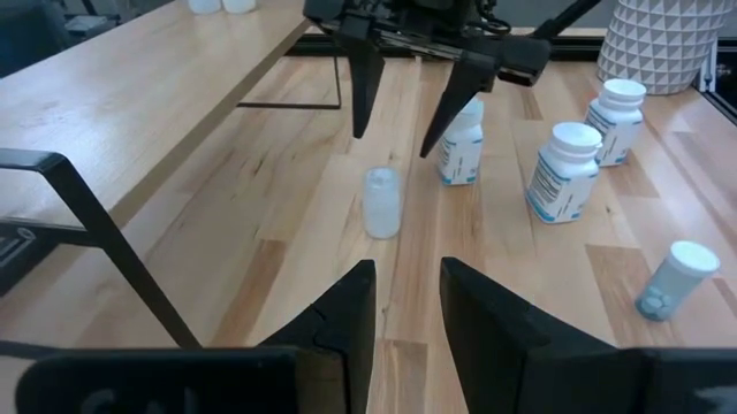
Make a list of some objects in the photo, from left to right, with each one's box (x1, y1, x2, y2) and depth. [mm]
- white plastic container: [363, 167, 402, 239]; 309 mm
- white plastic container: [526, 122, 601, 223]; 316 mm
- white plastic container: [585, 79, 646, 167]; 378 mm
- white textured pot: [598, 0, 735, 94]; 496 mm
- white plastic container: [636, 240, 720, 321]; 235 mm

